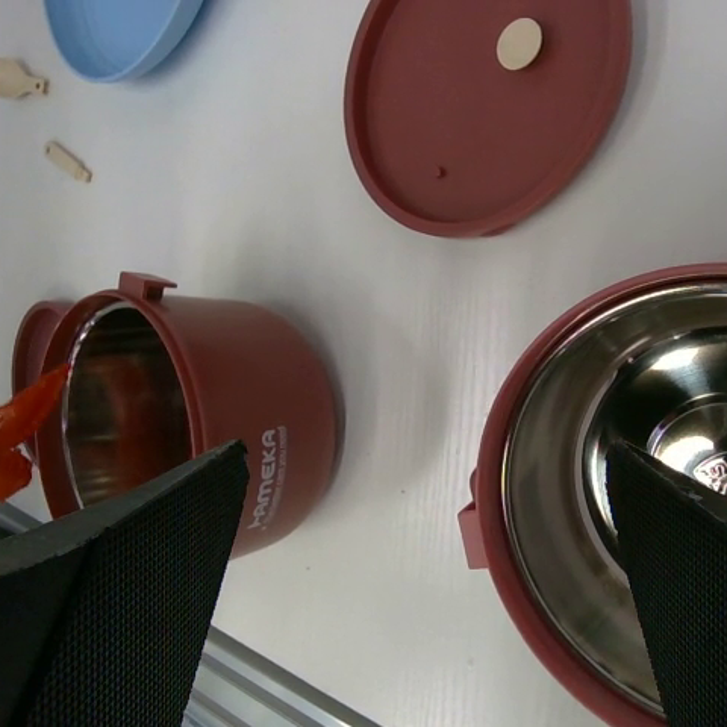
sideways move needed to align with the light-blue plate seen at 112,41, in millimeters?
230 mm left
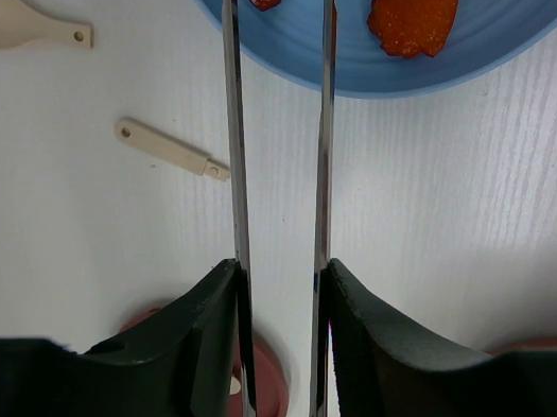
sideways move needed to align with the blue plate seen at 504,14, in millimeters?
98 mm right
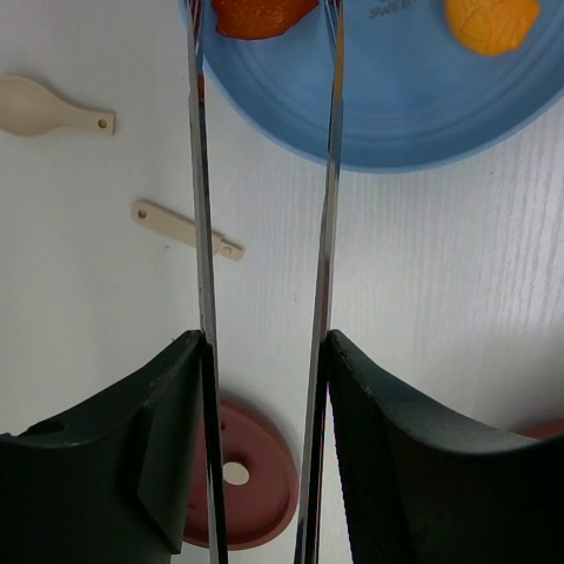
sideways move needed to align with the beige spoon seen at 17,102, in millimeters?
142 mm left
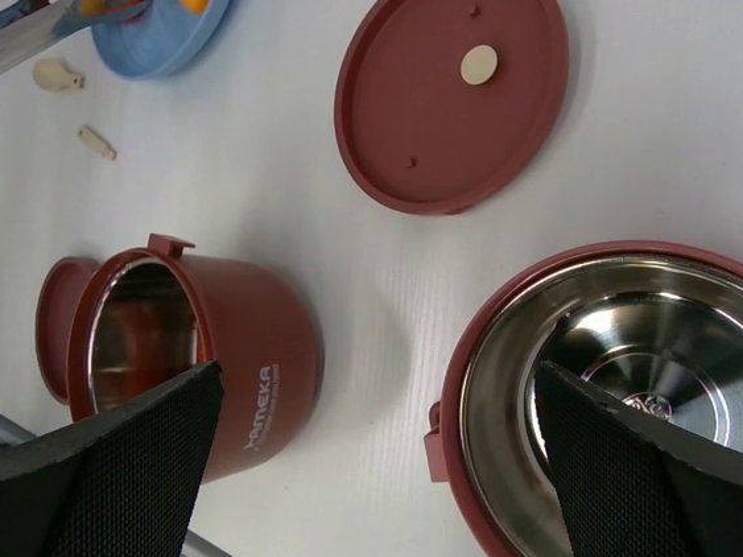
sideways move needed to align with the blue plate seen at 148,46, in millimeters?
207 mm left
